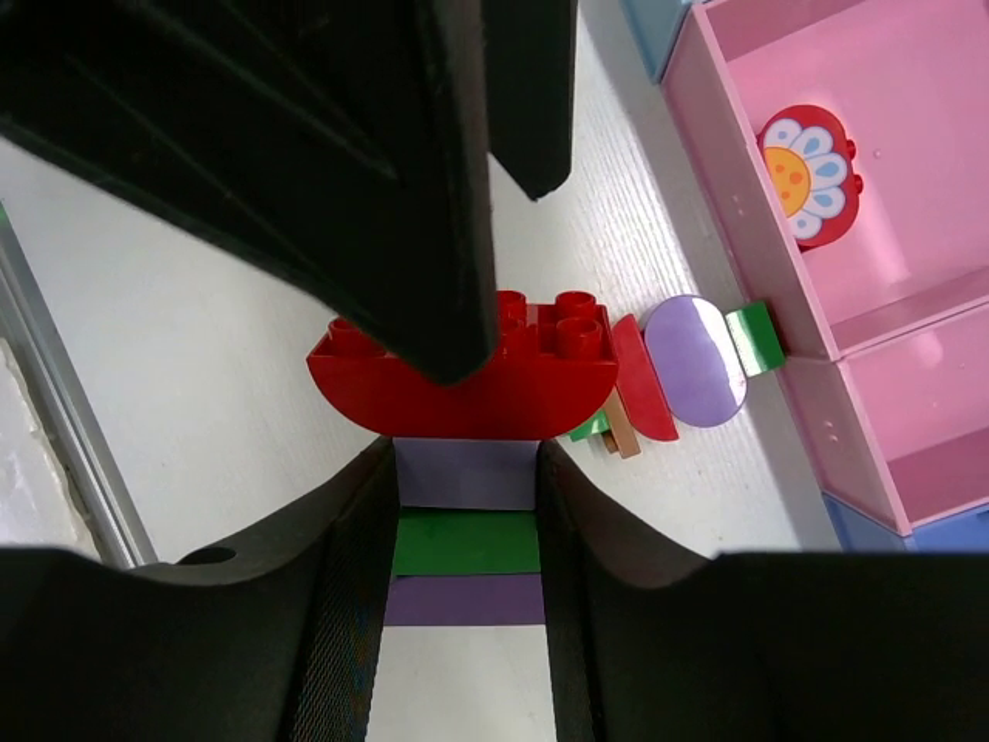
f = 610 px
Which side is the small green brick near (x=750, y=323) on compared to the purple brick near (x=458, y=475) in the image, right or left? right
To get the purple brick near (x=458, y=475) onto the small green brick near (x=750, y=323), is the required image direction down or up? up
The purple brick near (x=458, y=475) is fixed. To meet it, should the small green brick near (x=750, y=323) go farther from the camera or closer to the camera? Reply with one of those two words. closer
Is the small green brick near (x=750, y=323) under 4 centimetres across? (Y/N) Y
